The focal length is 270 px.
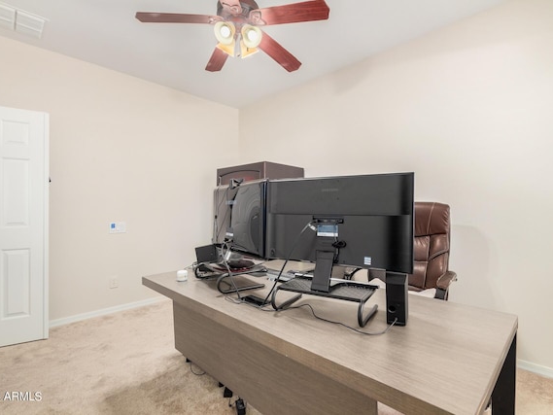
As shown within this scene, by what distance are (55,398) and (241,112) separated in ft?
12.2

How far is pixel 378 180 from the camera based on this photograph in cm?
96

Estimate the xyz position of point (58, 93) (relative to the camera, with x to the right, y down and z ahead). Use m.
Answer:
(-2.13, -1.12, 2.77)

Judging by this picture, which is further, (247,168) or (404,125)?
(247,168)

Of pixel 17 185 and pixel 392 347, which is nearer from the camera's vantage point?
pixel 392 347

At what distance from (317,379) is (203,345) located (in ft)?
3.06

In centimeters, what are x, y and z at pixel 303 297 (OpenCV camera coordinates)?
(13, 42, 126)

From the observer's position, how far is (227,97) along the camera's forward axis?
12.4 ft

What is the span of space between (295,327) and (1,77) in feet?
10.9

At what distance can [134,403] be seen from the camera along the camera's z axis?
5.36 ft

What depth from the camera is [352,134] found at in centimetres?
288

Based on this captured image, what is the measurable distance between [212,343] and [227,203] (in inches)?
34.1

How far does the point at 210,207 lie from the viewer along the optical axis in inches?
153

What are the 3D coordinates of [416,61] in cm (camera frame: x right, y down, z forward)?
(126, -131, 242)

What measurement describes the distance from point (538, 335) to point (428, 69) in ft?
7.27

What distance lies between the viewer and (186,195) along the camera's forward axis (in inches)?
144

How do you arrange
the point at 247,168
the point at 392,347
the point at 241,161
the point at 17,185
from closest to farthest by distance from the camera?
1. the point at 392,347
2. the point at 17,185
3. the point at 247,168
4. the point at 241,161

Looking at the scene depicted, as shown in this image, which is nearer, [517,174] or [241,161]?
[517,174]

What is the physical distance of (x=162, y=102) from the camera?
3443mm

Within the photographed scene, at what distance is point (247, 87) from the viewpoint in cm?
347

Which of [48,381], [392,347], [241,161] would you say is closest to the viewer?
[392,347]

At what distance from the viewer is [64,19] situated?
7.43 ft

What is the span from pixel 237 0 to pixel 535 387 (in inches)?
121
